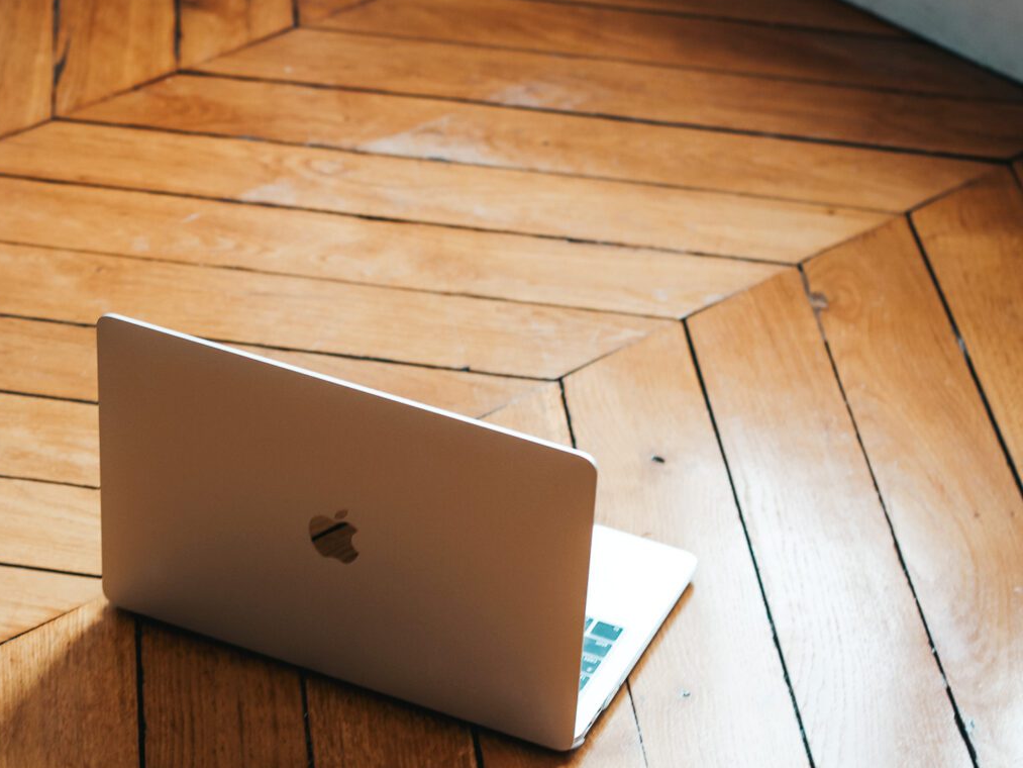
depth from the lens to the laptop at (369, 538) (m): 1.28
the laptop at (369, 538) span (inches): 12
